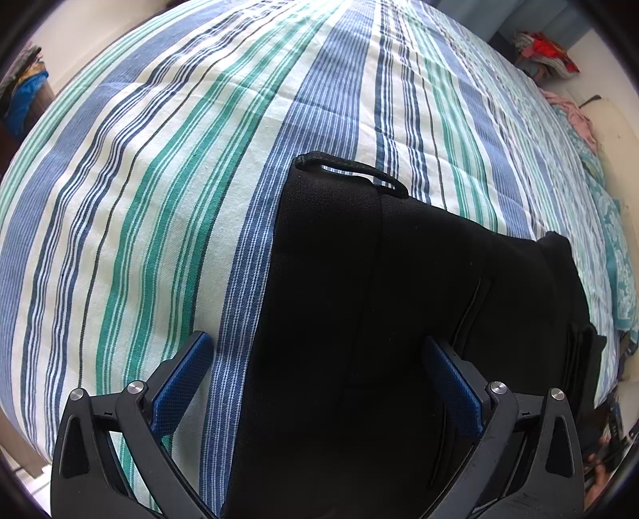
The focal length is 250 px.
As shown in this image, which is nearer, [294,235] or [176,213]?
[294,235]

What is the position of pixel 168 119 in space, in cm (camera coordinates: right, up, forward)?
(-10.5, 10.4, 13.0)

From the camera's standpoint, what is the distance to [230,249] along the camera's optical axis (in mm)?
119

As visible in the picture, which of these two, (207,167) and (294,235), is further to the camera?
(207,167)

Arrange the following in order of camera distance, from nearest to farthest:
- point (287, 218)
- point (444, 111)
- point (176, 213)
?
point (287, 218), point (176, 213), point (444, 111)

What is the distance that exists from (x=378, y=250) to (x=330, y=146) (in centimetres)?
10.2

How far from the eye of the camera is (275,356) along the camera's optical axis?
3.50 inches

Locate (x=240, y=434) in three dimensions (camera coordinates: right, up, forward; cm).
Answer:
(-3.3, -7.4, 8.5)

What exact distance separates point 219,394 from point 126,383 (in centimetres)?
5.1

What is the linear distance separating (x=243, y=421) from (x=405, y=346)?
0.259 ft

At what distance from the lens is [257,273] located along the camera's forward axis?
11.9 cm

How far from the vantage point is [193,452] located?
0.279 feet

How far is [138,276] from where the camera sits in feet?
0.334

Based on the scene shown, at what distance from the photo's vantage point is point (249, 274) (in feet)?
0.388

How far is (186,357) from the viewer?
0.275ft

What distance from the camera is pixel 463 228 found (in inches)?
4.05

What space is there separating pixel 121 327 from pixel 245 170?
0.367 feet

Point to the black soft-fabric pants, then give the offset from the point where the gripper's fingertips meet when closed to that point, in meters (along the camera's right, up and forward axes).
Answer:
(379, 319), offset (0.026, 0.012, -0.034)
